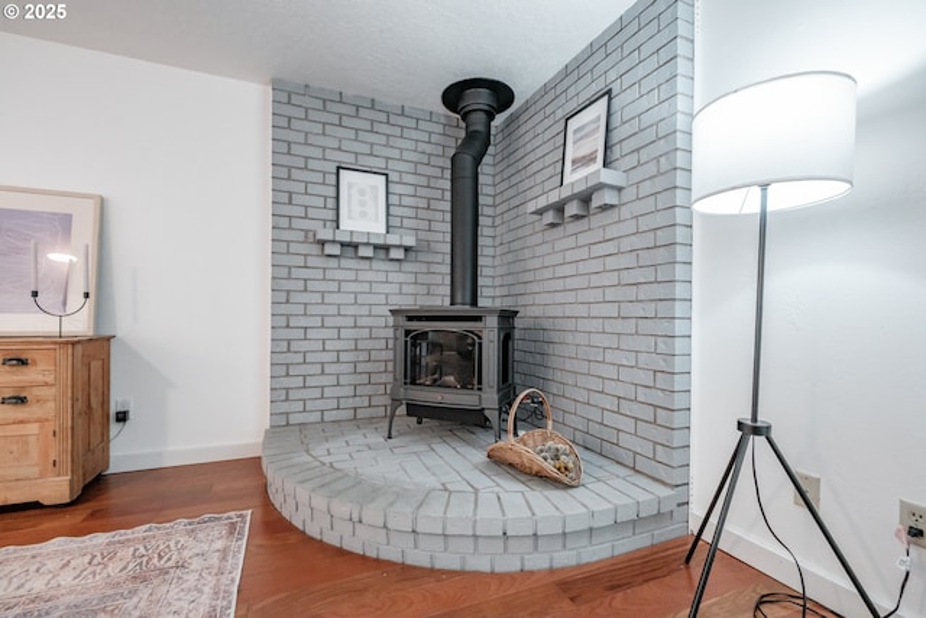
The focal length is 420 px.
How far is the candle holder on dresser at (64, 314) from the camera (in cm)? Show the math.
Edge pixels: (30, 297), (90, 297)
Actual size ~ 31.5 cm
Size in pixels = 90 - 30 = 60 px
Depth = focal length * actual size / size in pixels = 420 * 31.5 / 60 = 220.5 cm
